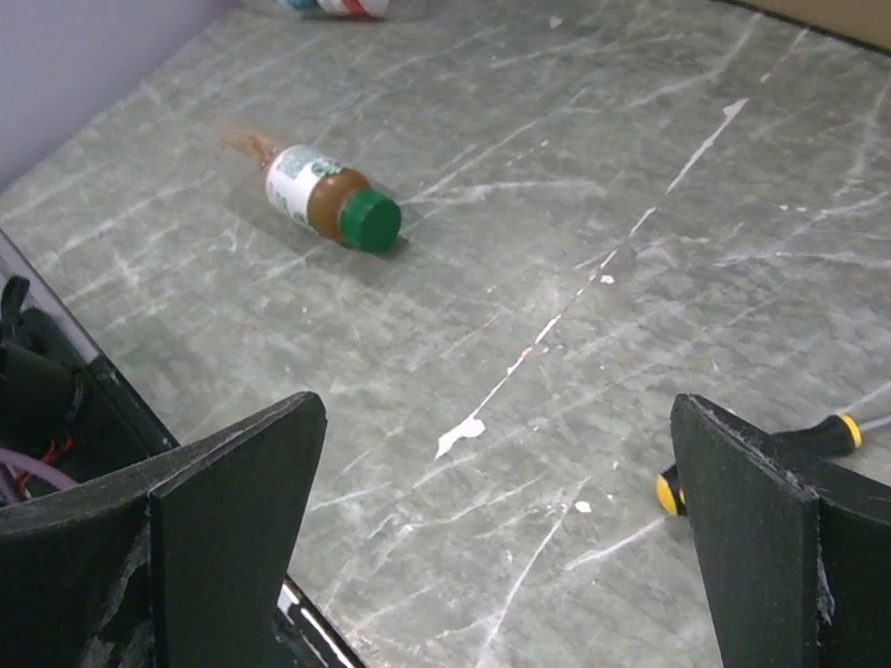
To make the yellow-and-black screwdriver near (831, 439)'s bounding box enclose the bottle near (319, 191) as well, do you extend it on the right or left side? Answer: left
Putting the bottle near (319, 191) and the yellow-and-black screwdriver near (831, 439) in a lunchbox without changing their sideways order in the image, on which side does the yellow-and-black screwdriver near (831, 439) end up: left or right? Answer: right
